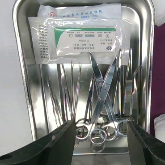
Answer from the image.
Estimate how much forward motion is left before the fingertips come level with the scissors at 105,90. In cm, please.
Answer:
Counting only the direction the gripper points, the scissors at 105,90 is ahead of the jaw tips by 9.1 centimetres.
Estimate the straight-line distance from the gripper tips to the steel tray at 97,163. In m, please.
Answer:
Measured at the fingertips, my distance to the steel tray at 97,163 is 0.147 metres.
